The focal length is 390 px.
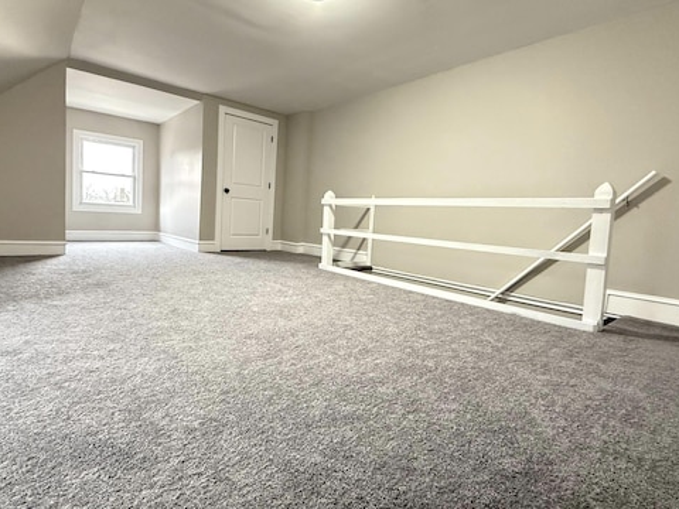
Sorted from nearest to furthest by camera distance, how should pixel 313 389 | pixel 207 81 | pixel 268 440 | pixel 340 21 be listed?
pixel 268 440 → pixel 313 389 → pixel 340 21 → pixel 207 81

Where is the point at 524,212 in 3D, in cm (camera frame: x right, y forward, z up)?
(150, 321, 34)

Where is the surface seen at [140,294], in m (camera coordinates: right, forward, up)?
(-1.28, 2.50, -0.26)

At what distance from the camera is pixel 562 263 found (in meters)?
3.01

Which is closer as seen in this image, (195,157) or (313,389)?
(313,389)

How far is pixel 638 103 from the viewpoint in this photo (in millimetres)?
2643

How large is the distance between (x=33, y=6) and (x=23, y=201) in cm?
218

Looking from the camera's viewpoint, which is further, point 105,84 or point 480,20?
point 105,84

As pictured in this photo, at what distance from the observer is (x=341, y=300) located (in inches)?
106

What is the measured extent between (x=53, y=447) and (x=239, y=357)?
686mm

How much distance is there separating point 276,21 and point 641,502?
3.44 meters

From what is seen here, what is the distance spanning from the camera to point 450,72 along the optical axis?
379 centimetres

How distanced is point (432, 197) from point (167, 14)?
9.03 feet

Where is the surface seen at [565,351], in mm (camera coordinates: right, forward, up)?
(1052, 1838, -453)

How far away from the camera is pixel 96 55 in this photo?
395 centimetres

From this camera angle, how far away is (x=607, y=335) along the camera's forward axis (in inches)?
85.3

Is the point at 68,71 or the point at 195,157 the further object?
the point at 195,157

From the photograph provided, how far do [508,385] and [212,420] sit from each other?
3.28 feet

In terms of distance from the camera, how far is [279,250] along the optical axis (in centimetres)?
600

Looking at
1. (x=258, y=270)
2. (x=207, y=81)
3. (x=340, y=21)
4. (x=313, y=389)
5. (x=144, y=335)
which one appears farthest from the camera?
(x=207, y=81)

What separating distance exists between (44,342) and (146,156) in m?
6.03

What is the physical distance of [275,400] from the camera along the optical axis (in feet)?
3.84

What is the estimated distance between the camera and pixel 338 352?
1.63 meters
